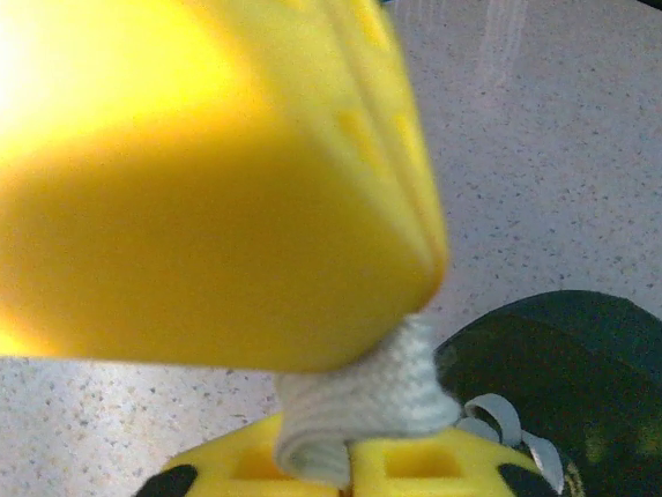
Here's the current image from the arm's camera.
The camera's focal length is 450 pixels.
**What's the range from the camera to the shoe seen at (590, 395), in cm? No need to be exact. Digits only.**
17

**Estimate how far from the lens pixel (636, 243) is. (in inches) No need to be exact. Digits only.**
11

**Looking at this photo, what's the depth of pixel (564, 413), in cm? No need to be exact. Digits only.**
17

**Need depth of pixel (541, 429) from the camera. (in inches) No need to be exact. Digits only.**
7

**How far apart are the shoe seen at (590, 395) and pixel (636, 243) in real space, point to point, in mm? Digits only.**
139

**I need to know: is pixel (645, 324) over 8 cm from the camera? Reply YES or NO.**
YES

